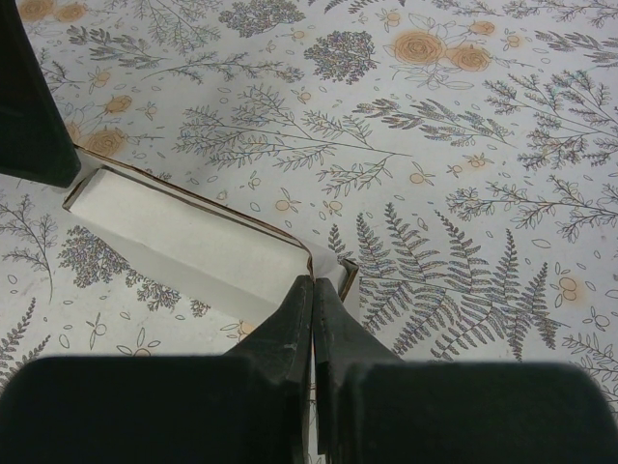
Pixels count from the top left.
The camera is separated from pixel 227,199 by 27.4 centimeters.
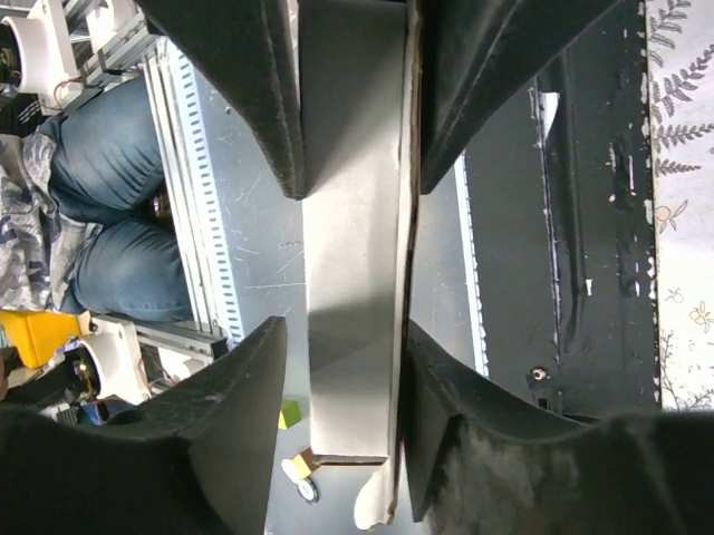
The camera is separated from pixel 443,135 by 9.3 centimeters.
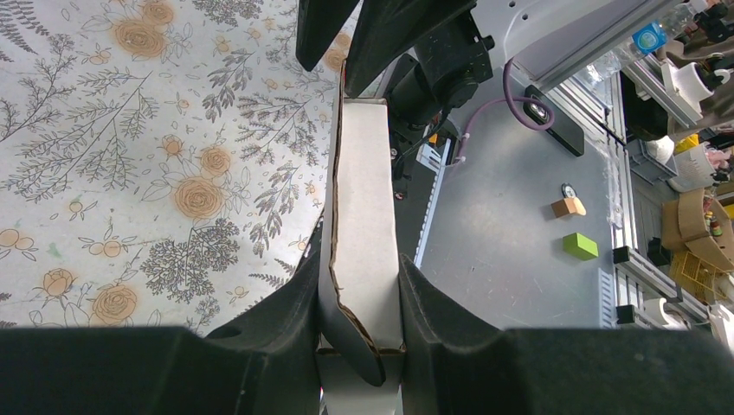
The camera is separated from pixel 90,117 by 31.2 centimeters.
